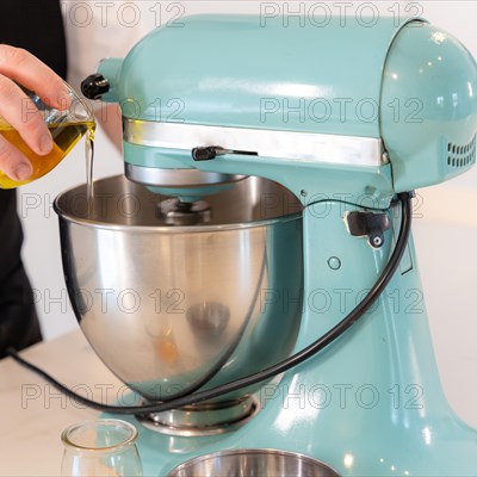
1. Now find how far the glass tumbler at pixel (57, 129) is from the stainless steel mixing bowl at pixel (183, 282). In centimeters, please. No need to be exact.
Close to 17 centimeters.
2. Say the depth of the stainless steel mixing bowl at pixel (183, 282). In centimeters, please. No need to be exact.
About 129 centimeters from the camera.
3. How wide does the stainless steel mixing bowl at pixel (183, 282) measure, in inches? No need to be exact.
Something like 8 inches.
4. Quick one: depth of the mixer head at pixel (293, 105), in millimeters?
That's 1210 millimeters.
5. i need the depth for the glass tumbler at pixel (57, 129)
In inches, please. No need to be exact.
It's roughly 52 inches from the lens.
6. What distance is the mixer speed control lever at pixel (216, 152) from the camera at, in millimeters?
Around 1258 millimeters.
